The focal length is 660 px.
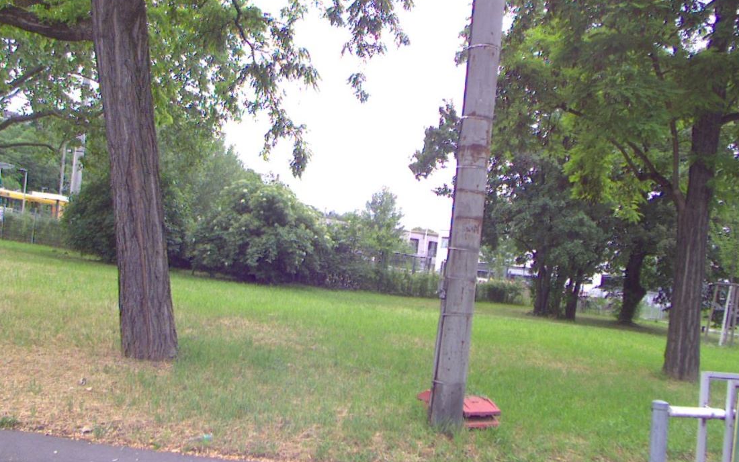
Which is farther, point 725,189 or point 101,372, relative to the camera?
point 725,189

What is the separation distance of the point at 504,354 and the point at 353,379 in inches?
195

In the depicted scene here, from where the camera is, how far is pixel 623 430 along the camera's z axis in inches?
250

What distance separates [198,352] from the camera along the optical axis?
7305mm

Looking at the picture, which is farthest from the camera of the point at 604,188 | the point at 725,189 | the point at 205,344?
the point at 604,188

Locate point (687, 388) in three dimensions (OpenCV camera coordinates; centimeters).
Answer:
(479, 231, 1033)

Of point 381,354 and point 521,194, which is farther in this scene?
point 521,194

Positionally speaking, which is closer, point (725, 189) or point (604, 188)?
point (725, 189)

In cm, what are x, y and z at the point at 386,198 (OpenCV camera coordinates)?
(173, -330, 7182)

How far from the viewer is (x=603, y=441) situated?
19.5 feet

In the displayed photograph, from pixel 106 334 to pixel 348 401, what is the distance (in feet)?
11.7

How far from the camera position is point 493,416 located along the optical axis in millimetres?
5819

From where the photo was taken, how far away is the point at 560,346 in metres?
14.4

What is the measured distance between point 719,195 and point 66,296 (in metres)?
10.9

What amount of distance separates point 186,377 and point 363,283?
902 inches

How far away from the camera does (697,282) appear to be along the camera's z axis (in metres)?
11.3

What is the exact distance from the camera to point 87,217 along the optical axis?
26.2m

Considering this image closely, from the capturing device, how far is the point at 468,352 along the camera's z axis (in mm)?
5642

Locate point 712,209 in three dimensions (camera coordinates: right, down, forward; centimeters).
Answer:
(552, -31, 1137)

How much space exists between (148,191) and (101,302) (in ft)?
17.7

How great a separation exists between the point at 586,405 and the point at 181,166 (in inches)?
856

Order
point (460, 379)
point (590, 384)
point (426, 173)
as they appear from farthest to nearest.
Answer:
point (426, 173) → point (590, 384) → point (460, 379)

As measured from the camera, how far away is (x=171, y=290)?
23.2ft
